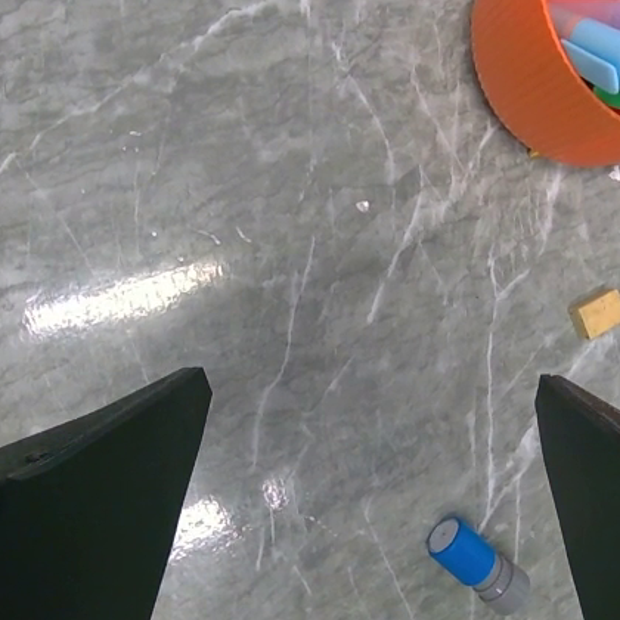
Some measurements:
The yellow eraser at (597,313) has a depth from the camera of 36.7 centimetres.
The real width of the blue cap at (456,545) is roughly 2.6 centimetres.
At full length, the blue cap at (456,545) measures close to 4.0 centimetres.
